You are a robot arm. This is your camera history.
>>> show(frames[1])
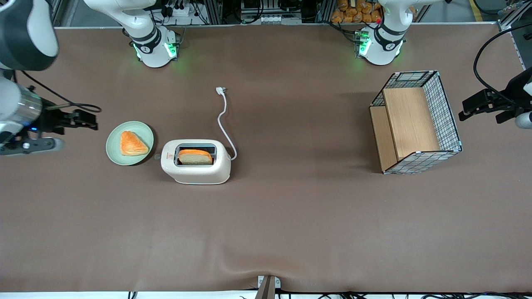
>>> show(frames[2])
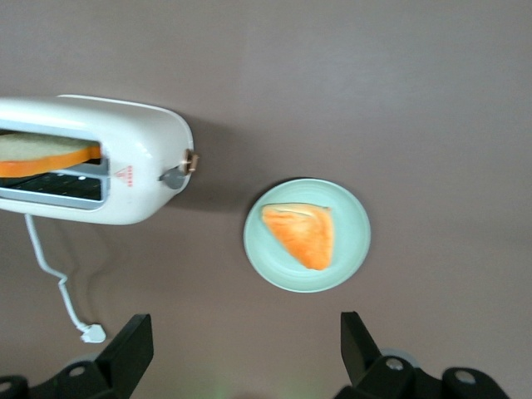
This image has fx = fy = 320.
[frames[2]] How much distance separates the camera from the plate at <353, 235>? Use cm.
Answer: I'd estimate 52.7 centimetres.
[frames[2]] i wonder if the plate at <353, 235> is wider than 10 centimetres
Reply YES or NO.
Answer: YES
